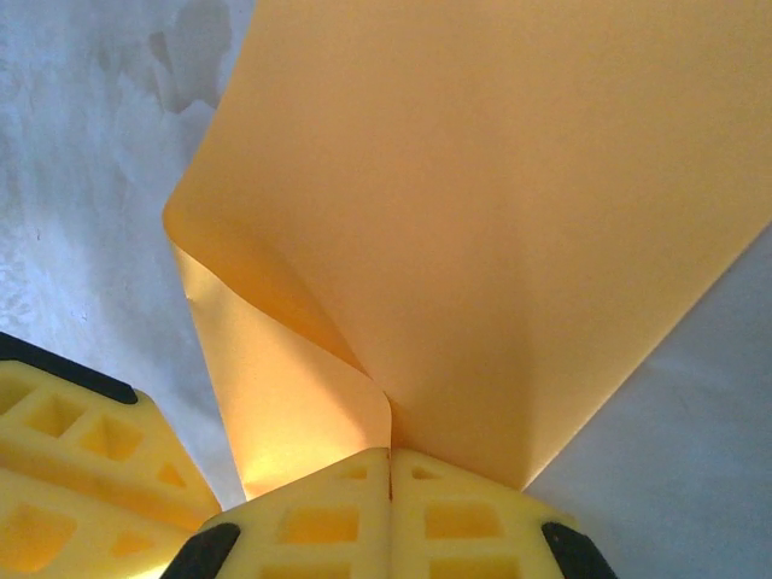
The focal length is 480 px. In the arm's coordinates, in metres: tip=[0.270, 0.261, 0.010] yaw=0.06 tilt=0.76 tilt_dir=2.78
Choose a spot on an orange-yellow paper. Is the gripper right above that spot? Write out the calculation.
Orange-yellow paper: pixel (465, 202)
Where the gripper would land: (395, 469)
Error right in the picture ≈ 0.016 m
Error up in the picture ≈ 0.052 m
Picture right, in the arm's axes = (cos(yaw), sin(yaw)) = (cos(0.06), sin(0.06)) = (0.998, 0.060)
Picture up, in the arm's axes = (-sin(yaw), cos(yaw)) = (-0.060, 0.998)
Move = error right × picture right + error up × picture up = 0.016 × (0.998, 0.060) + 0.052 × (-0.060, 0.998) = (0.013, 0.053) m
New position = tip + move = (0.270, 0.261) + (0.013, 0.053) = (0.283, 0.314) m
Distance to move = √(0.013² + 0.053²) = 0.055 m
Lined up (within 0.02 m)? 0.055 ≥ 0.02, so no
